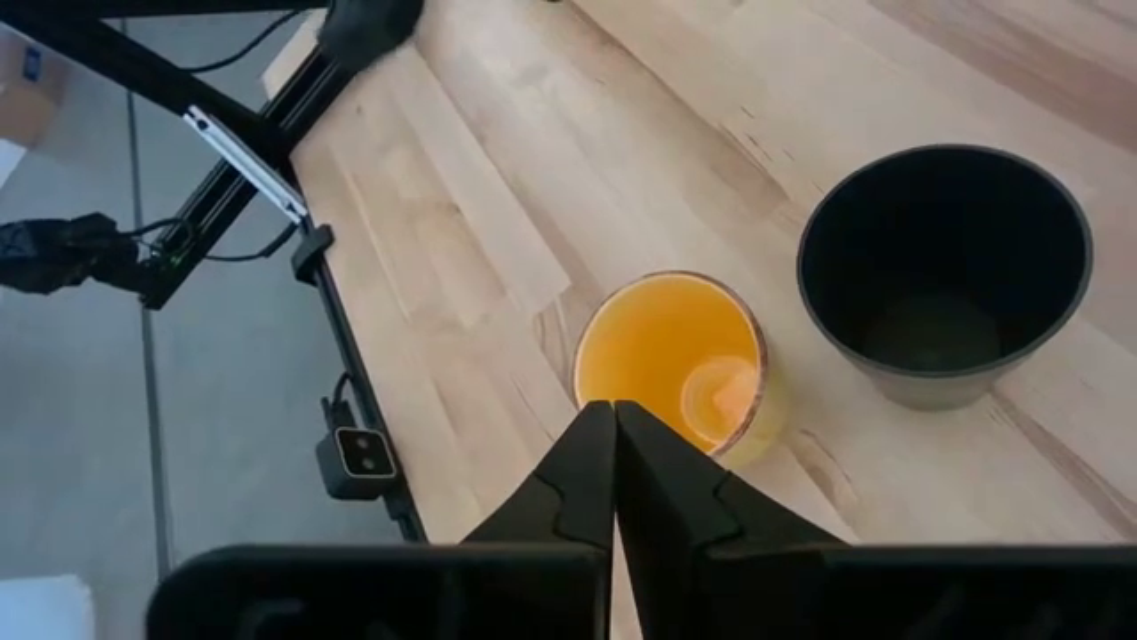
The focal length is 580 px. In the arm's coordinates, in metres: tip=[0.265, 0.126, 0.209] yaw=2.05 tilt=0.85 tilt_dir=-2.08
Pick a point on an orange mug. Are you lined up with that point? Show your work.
Orange mug: pixel (675, 365)
Spot straight below the gripper: (822, 484)
Gap right in the image ≈ -0.064 m
Gap up in the image ≈ 0.065 m
Image right, in the arm's axes = (cos(yaw), sin(yaw)) = (cos(2.05), sin(2.05)) = (-0.461, 0.887)
Image up, in the arm's axes = (-sin(yaw), cos(yaw)) = (-0.887, -0.461)
Move = gap right × image right + gap up × image up = -0.064 × (-0.461, 0.887) + 0.065 × (-0.887, -0.461) = (-0.028, -0.087) m
Goal = tip + move = (0.265, 0.126) + (-0.028, -0.087) = (0.237, 0.039) m
Distance to move = √((-0.028)² + (-0.087)²) = 0.091 m
Lined up (within 0.02 m)? 0.091 ≥ 0.02, so no
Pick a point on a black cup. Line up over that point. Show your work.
Black cup: pixel (942, 267)
Spot straight below the gripper: (822, 484)
Gap right in the image ≈ 0.068 m
Gap up in the image ≈ 0.092 m
Image right, in the arm's axes = (cos(yaw), sin(yaw)) = (cos(2.05), sin(2.05)) = (-0.461, 0.887)
Image up, in the arm's axes = (-sin(yaw), cos(yaw)) = (-0.887, -0.461)
Move = gap right × image right + gap up × image up = 0.068 × (-0.461, 0.887) + 0.092 × (-0.887, -0.461) = (-0.113, 0.018) m
Goal = tip + move = (0.265, 0.126) + (-0.113, 0.018) = (0.152, 0.144) m
Distance to move = √((-0.113)² + 0.018²) = 0.114 m
Lined up to begin with (within 0.02 m)? 0.114 ≥ 0.02, so no
